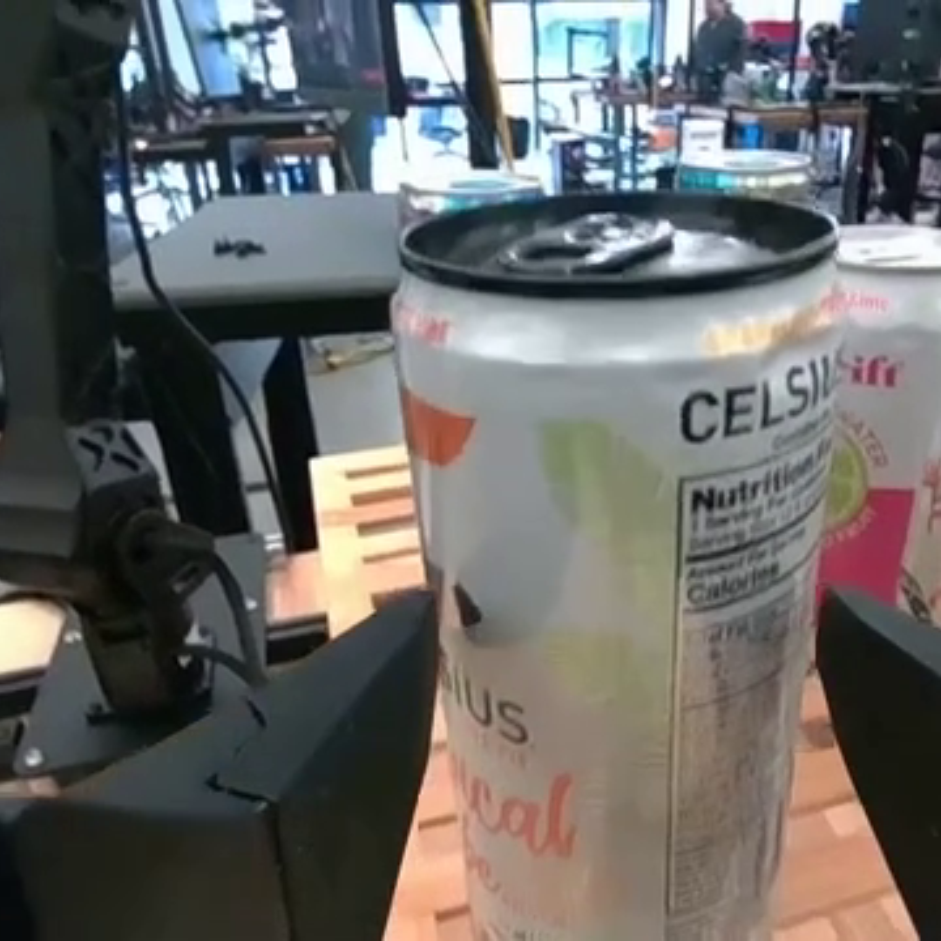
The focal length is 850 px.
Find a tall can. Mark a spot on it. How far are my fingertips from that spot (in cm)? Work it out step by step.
Where the fingertips would meet: pixel (636, 619), depth ≈ 10.9 cm
Tall can: pixel (620, 354), depth ≈ 8.5 cm
Forward = object depth - fingertip depth = 8.5 - 10.9 = -2.4 cm
Right of the fingertips ≈ -0.4 cm
Down from the fingertips ≈ -3.1 cm
Total distance = sqrt(forward^2 + right^2 + down^2) = sqrt((-2.4)^2 + (-0.4)^2 + (-3.1)^2) = 3.9 cm
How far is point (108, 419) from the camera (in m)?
0.419
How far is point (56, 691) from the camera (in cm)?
47.9
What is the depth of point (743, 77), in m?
4.353
